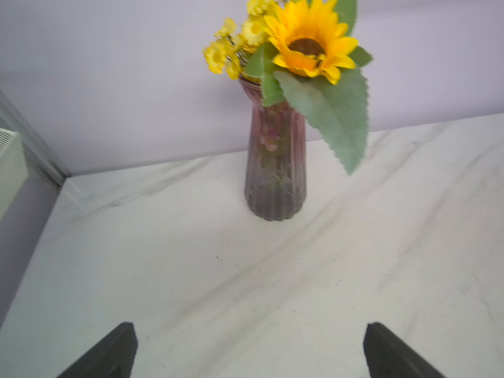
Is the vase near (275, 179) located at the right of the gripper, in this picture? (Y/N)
Y.
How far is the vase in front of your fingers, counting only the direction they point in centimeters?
24.5
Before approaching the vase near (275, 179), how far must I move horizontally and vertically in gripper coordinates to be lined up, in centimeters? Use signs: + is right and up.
3.1, -3.0
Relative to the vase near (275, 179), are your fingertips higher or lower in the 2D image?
Lower.
